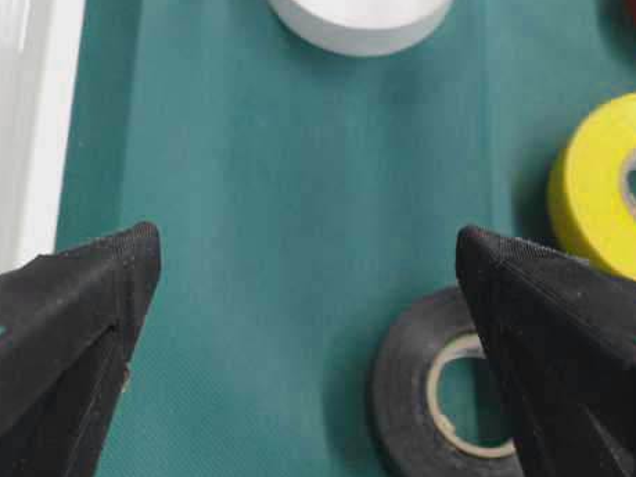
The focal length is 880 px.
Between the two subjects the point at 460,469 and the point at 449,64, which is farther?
the point at 449,64

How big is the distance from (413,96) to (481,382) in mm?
105

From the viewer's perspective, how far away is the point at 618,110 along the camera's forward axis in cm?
30.7

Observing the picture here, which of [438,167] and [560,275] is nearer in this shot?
[560,275]

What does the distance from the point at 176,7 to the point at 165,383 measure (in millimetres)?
139

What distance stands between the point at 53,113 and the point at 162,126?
2.08 inches

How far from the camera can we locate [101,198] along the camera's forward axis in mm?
295

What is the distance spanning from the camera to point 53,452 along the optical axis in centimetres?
12.9

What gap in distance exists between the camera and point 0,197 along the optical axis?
290 millimetres

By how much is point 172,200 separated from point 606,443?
0.197m

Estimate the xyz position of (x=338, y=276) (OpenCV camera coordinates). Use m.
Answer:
(0.007, 0.013, 0.296)

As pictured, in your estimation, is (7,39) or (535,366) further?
(7,39)

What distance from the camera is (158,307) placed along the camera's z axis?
0.935ft

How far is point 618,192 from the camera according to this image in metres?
0.297

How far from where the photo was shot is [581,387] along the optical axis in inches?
4.23

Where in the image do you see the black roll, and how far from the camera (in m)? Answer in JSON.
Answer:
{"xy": [446, 418], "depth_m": 0.284}

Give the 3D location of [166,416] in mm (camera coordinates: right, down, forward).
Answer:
(-47, 55, 274)

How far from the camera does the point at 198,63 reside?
0.316 m
